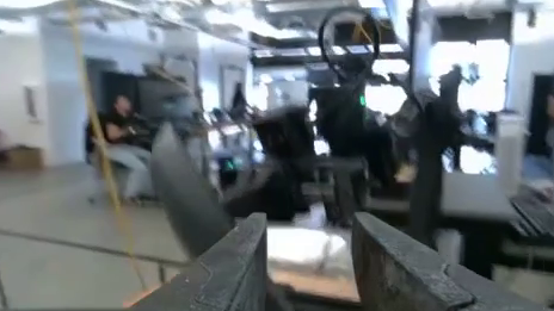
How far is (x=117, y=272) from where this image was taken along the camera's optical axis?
278.1 centimetres

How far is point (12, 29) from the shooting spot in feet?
16.843

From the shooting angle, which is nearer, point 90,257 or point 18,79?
point 90,257

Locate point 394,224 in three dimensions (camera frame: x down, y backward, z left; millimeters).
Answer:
(171, -944, -289)

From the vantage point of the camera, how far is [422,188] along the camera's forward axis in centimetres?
65.6

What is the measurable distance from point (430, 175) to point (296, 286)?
0.375 metres

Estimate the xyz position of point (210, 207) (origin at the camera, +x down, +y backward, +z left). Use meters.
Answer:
(0.022, -0.158, 0.027)

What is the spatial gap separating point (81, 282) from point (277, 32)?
3.642 metres

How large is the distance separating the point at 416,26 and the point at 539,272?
2.146 feet

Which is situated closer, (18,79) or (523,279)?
(523,279)

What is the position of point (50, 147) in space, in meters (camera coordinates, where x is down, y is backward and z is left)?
(-0.113, -5.320, 3.123)

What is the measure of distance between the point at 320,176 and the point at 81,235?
3731mm

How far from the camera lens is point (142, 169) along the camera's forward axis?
4105 millimetres

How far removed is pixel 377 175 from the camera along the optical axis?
46.7 cm

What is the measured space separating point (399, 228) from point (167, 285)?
0.940 meters

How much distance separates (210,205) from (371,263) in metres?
0.085

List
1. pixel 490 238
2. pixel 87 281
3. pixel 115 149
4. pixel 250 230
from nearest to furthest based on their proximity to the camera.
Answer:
1. pixel 250 230
2. pixel 490 238
3. pixel 87 281
4. pixel 115 149

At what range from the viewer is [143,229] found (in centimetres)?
360.0

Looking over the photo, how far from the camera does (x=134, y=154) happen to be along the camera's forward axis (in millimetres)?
4067

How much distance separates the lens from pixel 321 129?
0.425 meters

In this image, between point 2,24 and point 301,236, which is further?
point 2,24

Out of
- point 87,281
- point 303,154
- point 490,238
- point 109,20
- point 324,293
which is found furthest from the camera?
point 109,20

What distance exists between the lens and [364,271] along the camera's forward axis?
3.77 inches
